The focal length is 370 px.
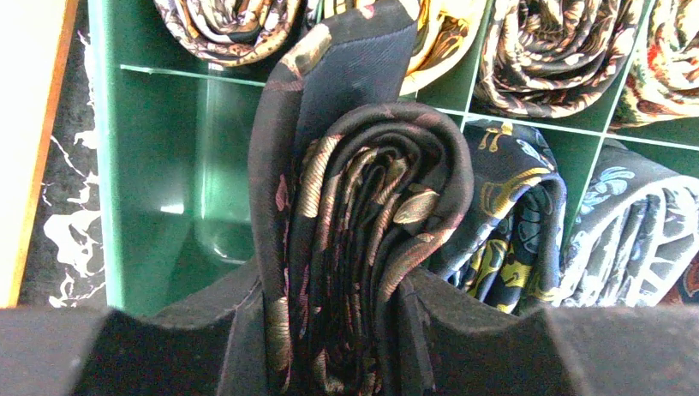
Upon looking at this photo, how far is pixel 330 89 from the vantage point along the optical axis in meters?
0.089

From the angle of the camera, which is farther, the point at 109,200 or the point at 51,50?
the point at 51,50

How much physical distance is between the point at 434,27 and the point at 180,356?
135mm

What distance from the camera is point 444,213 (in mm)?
95

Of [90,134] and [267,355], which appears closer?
[267,355]

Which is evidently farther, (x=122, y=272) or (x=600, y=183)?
(x=600, y=183)

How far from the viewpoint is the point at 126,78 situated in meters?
0.116

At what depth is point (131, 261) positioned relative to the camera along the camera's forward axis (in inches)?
5.39

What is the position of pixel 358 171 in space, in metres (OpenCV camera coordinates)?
(0.002, -0.007, 0.096)

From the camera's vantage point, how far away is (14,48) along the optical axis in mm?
160

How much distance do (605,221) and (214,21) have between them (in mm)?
169

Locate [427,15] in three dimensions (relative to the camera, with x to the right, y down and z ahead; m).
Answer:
(0.029, -0.068, 0.138)

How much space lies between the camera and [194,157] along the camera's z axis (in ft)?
0.632

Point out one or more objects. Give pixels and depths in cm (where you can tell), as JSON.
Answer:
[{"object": "rolled tie", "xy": [371, 188]}, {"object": "coiled tie", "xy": [542, 51]}, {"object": "green tray", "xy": [140, 179], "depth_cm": 13.6}]

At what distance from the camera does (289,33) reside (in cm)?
12.9

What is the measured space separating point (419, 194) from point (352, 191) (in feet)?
0.057

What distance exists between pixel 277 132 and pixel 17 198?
6.90 inches

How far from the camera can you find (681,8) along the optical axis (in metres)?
0.141
